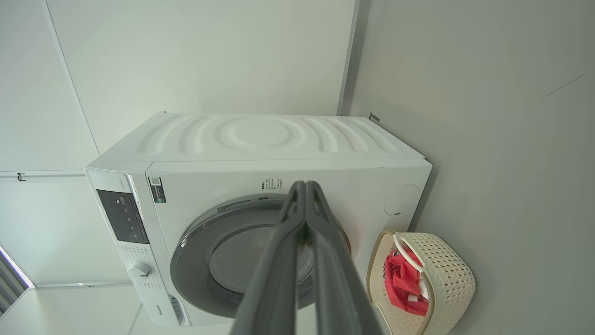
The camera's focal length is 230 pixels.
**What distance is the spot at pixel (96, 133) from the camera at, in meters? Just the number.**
0.927

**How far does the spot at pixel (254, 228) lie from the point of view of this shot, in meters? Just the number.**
0.566

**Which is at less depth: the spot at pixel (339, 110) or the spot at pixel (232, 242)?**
spot at pixel (232, 242)

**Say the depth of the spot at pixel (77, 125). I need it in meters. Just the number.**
0.908

